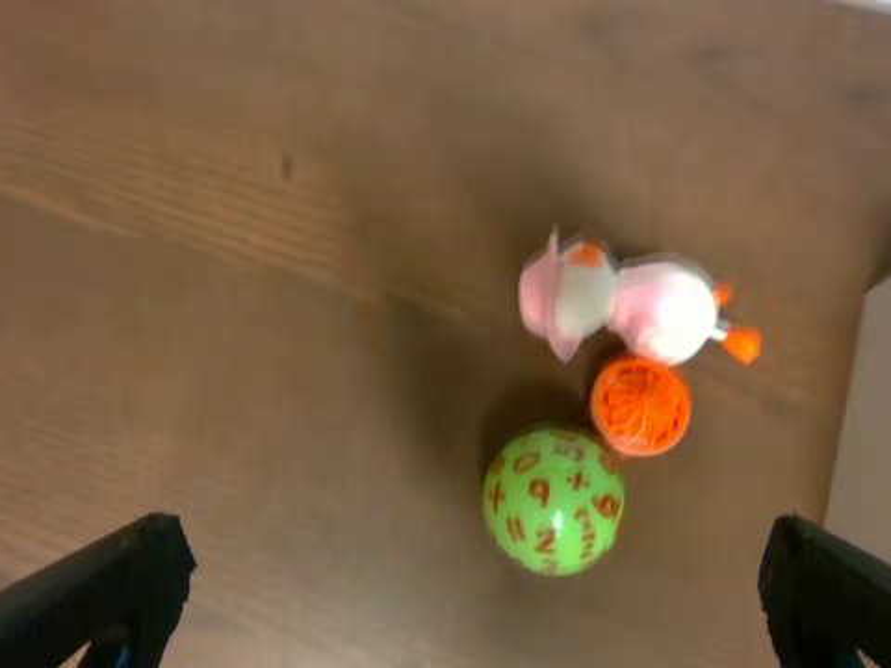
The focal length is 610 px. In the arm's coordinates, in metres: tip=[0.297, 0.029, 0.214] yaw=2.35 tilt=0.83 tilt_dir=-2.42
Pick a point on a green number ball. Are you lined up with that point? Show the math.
Green number ball: pixel (554, 501)
Where the gripper would land if lowered vertically: (432, 561)
Gap right in the image ≈ 0.050 m
Gap up in the image ≈ 0.024 m
Image right, in the arm's axes = (cos(yaw), sin(yaw)) = (cos(2.35), sin(2.35)) = (-0.703, 0.711)
Image up, in the arm's axes = (-sin(yaw), cos(yaw)) = (-0.711, -0.703)
Move = gap right * image right + gap up * image up = 0.050 * (-0.703, 0.711) + 0.024 * (-0.711, -0.703) = (-0.052, 0.019) m
New position = tip + move = (0.297, 0.029) + (-0.052, 0.019) = (0.245, 0.048) m
Length of the move = sqrt((-0.052)^2 + 0.019^2) = 0.055 m
Lined up (within 0.02 m)? 0.055 >= 0.02, so no
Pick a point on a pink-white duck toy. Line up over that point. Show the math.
Pink-white duck toy: pixel (652, 297)
Where the gripper would land if lowered vertically: (432, 561)
Gap right in the image ≈ 0.110 m
Gap up in the image ≈ 0.128 m
Image right, in the arm's axes = (cos(yaw), sin(yaw)) = (cos(2.35), sin(2.35)) = (-0.703, 0.711)
Image up, in the arm's axes = (-sin(yaw), cos(yaw)) = (-0.711, -0.703)
Move = gap right * image right + gap up * image up = 0.110 * (-0.703, 0.711) + 0.128 * (-0.711, -0.703) = (-0.168, -0.012) m
New position = tip + move = (0.297, 0.029) + (-0.168, -0.012) = (0.129, 0.017) m
Length of the move = sqrt((-0.168)^2 + (-0.012)^2) = 0.168 m
Lined up before moving (within 0.02 m)? 0.168 >= 0.02, so no
